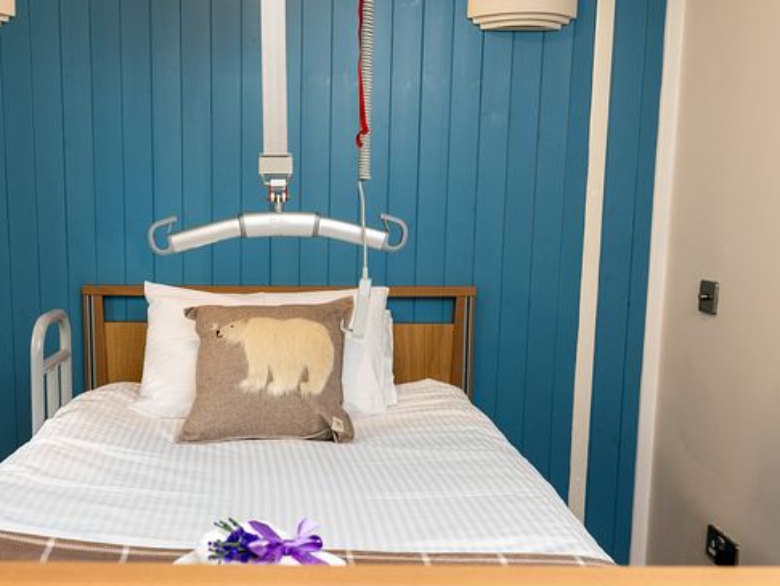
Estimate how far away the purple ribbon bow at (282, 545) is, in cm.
130.2
